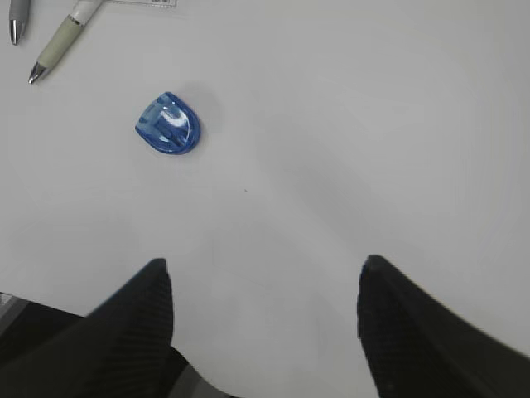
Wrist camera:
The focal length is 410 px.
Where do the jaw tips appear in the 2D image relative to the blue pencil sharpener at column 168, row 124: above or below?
below

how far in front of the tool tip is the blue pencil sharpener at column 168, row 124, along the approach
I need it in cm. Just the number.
17.1

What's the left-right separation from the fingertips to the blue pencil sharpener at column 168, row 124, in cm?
6.1 left

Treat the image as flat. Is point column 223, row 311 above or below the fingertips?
below

